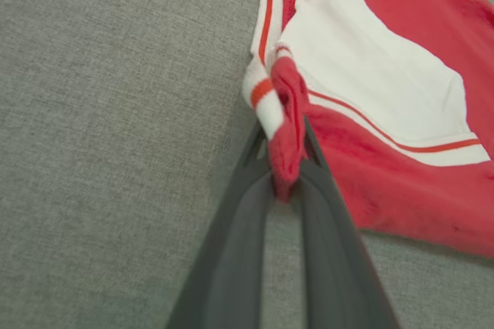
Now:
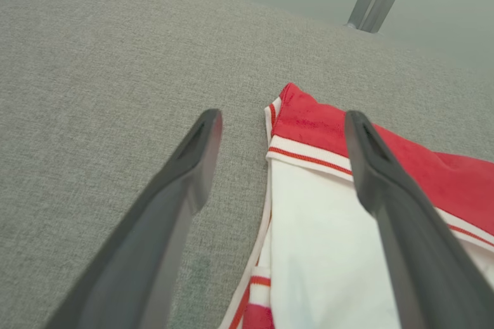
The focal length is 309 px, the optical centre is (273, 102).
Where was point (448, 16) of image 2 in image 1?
out of view
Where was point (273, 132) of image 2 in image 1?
moved
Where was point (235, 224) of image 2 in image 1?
[229, 62]
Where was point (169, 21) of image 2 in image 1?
out of view
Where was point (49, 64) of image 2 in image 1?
out of view
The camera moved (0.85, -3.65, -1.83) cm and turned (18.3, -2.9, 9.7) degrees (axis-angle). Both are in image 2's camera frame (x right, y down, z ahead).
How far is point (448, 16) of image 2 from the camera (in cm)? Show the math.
Same point in image 1: out of view, so can't triangulate
Depth by eye ~ 68.9 cm
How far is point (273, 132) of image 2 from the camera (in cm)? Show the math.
Same point in image 1: it moved, so can't triangulate
Depth by eye ~ 21.5 cm
